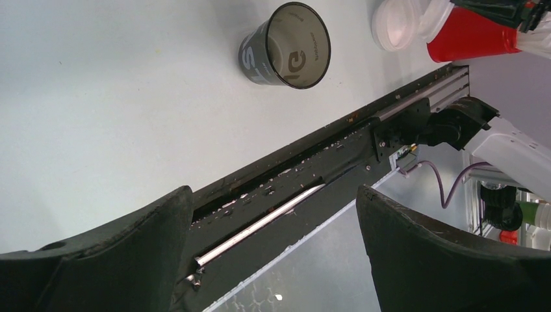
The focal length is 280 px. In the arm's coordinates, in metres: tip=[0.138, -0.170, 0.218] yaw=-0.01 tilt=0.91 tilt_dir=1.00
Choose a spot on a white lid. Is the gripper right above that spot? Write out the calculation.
White lid: pixel (435, 16)
Where the gripper would land: (172, 150)
Error right in the picture ≈ 0.358 m
Error up in the picture ≈ 0.183 m
Picture right, in the arm's axes = (cos(yaw), sin(yaw)) = (cos(-0.01), sin(-0.01)) = (1.000, -0.010)
Picture up, in the arm's axes = (-sin(yaw), cos(yaw)) = (0.010, 1.000)
Move = error right · picture right + error up · picture up = 0.358 · (1.000, -0.010) + 0.183 · (0.010, 1.000) = (0.360, 0.179) m
New position = tip + move = (0.138, -0.170) + (0.360, 0.179) = (0.498, 0.009) m
Distance to move = √(0.360² + 0.179²) = 0.402 m
Lined up (within 0.02 m)? 0.402 ≥ 0.02, so no
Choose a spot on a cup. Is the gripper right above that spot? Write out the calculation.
Cup: pixel (286, 49)
Where the gripper would land: (172, 150)
Error right in the picture ≈ 0.146 m
Error up in the picture ≈ 0.125 m
Picture right, in the arm's axes = (cos(yaw), sin(yaw)) = (cos(-0.01), sin(-0.01)) = (1.000, -0.010)
Picture up, in the arm's axes = (-sin(yaw), cos(yaw)) = (0.010, 1.000)
Move = error right · picture right + error up · picture up = 0.146 · (1.000, -0.010) + 0.125 · (0.010, 1.000) = (0.147, 0.124) m
New position = tip + move = (0.138, -0.170) + (0.147, 0.124) = (0.285, -0.046) m
Distance to move = √(0.147² + 0.124²) = 0.192 m
Lined up (within 0.02 m)? 0.192 ≥ 0.02, so no
